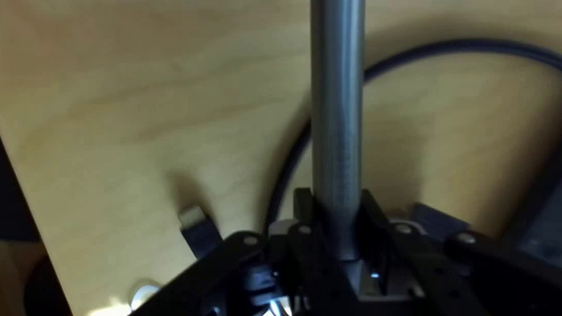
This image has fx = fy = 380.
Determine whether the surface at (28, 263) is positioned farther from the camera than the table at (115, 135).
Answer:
yes
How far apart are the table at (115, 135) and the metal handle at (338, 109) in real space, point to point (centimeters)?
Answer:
13.6
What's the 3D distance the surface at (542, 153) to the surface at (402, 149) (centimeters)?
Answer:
9.7
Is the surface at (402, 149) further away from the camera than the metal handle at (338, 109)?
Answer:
yes
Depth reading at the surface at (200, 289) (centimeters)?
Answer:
9.6
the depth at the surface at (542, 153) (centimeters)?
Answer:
25.3
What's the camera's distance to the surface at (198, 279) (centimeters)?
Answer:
10.0
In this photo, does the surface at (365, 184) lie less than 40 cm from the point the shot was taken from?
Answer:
yes
